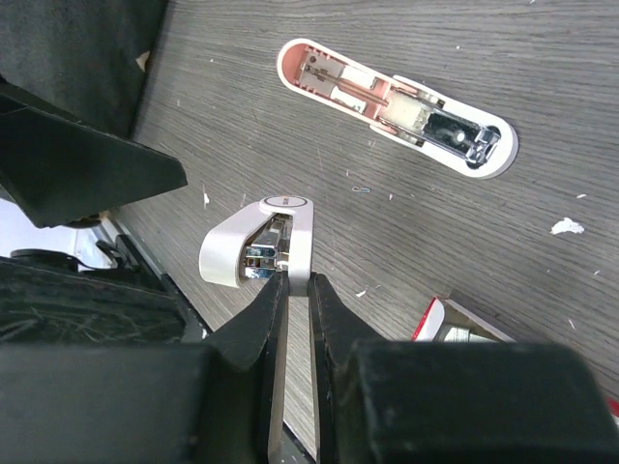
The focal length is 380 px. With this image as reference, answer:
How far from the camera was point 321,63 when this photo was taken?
169 millimetres

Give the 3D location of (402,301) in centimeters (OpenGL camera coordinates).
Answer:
(5.2, -3.4, -19.9)

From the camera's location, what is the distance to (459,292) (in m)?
0.18

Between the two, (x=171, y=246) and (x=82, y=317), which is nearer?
(x=82, y=317)

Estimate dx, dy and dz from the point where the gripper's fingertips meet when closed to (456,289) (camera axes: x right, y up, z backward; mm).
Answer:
(74, -7, -29)

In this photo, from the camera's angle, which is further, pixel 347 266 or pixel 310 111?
pixel 310 111

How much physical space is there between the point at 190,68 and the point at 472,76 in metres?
0.29

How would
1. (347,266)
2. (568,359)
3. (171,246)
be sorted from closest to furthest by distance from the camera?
(568,359) → (347,266) → (171,246)

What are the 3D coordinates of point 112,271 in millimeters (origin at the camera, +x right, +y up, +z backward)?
(-208, -38, -411)

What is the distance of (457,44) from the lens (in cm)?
18.0

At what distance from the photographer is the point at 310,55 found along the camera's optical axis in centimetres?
16.5

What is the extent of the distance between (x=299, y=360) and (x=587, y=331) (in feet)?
0.54

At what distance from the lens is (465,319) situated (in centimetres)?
17.0

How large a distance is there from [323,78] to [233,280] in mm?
101

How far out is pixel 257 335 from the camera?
0.280ft

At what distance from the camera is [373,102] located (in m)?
0.18

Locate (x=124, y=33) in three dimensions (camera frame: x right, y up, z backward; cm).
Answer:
(-18.7, 21.1, -39.1)

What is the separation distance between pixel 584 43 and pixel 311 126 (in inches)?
5.82

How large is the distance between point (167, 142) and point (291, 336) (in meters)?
0.27

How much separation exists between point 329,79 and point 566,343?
14.8 centimetres

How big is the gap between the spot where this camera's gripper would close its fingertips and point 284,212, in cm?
3.6

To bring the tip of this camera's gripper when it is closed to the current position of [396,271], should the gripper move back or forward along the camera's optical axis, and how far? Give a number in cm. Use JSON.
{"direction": "forward", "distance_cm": 5.3}

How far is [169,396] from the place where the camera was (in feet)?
0.10

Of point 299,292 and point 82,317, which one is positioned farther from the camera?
point 299,292

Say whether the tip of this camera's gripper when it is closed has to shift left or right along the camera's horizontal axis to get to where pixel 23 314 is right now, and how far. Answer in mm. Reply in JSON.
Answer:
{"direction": "left", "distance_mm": 65}

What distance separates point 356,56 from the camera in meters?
0.22

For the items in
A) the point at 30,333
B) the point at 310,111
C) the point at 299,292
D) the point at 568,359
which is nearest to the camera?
the point at 568,359
